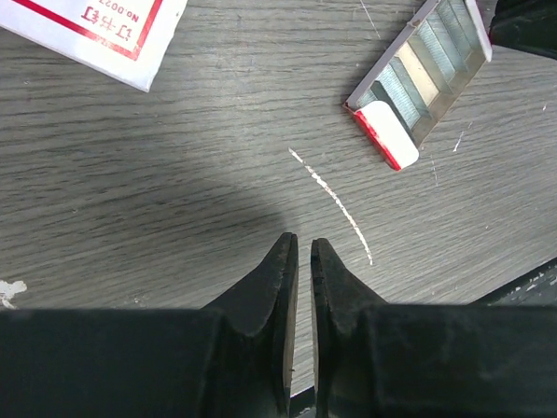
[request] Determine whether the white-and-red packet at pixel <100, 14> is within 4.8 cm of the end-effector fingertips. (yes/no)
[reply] no
